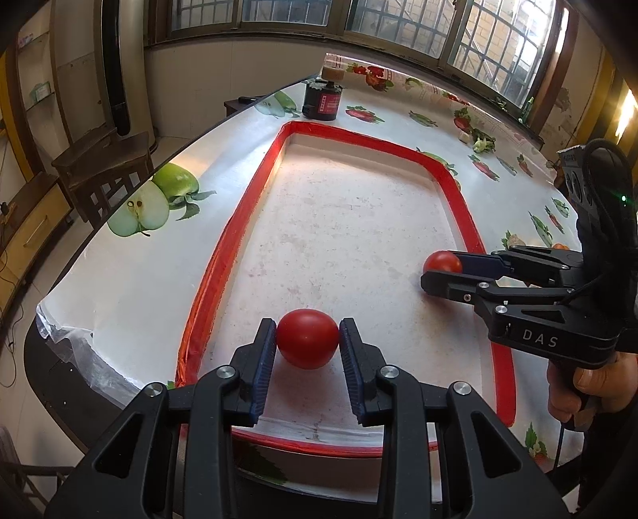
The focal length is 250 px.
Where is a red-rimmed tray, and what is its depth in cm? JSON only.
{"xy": [223, 256], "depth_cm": 14.0}
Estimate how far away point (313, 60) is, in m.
1.031
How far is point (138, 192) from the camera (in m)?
0.169
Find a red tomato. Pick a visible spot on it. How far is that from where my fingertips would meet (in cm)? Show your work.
Where the fingertips would meet: at (305, 325), depth: about 13.1 cm
Red tomato: at (307, 337), depth: about 11.2 cm
Ahead = object depth - fingertip depth = 11.2 - 13.1 = -1.9 cm
Right of the fingertips: about 0.1 cm
Down from the fingertips: about 0.1 cm
Total distance = sqrt(ahead^2 + right^2 + down^2) = sqrt((-1.9)^2 + 0.1^2 + 0.1^2) = 1.9 cm
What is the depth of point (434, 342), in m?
0.151
